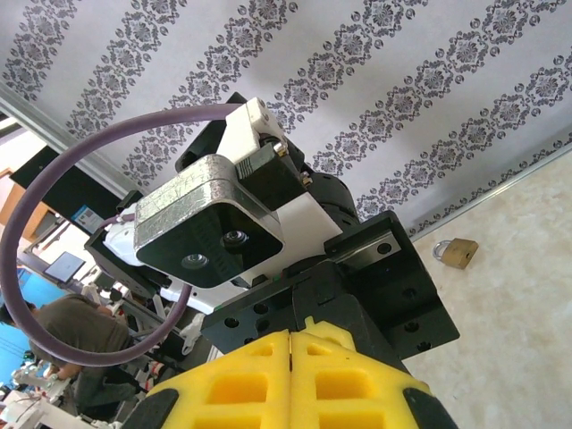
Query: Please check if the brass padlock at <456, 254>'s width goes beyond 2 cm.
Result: yep
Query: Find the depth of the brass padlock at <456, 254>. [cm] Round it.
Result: 56 cm
